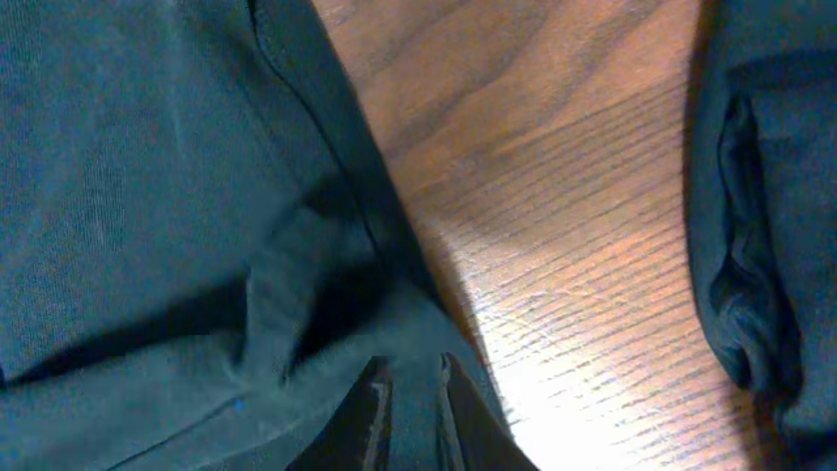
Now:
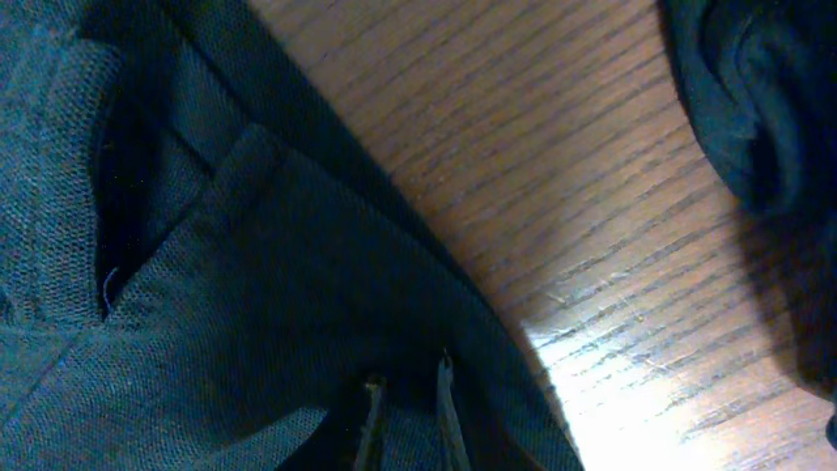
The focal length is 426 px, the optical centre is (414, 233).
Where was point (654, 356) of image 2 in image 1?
[673, 463]
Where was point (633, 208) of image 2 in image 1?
[665, 372]
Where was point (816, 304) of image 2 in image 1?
[777, 442]
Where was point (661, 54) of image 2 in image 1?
[686, 289]
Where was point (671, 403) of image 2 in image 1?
out of view
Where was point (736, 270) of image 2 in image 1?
[727, 415]
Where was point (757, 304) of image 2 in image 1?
[740, 438]
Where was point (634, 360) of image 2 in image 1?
[660, 464]
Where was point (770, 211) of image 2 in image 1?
[747, 387]
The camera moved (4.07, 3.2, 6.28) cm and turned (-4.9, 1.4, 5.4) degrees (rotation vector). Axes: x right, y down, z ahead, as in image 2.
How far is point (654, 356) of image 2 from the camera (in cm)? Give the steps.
In image 1: (673, 463)
Lens distortion: small
Corrected for the turn = (673, 463) rotated by (4.9, -1.4, -5.4) degrees = (667, 392)
Disparity in y = 392 - 356 = 36 px
Pixels from centre = 392 - 233 = 159 px
Depth = (focal length · move down - pixels from centre · move ahead) / disparity = (426 · 3.2 - 159 · 6.28) / 36 = (1363.2 - 998.52) / 36 = 364.68 / 36 = 10.1 cm
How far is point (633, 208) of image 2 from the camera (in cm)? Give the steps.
In image 1: (665, 372)
Lens distortion: small
Corrected for the turn = (665, 372) rotated by (4.9, -1.4, -5.4) degrees = (656, 308)
Disparity in y = 308 - 208 = 100 px
Pixels from centre = 308 - 233 = 75 px
Depth = (focal length · move down - pixels from centre · move ahead) / disparity = (426 · 3.2 - 75 · 6.28) / 100 = (1363.2 - 471) / 100 = 892.2 / 100 = 8.9 cm
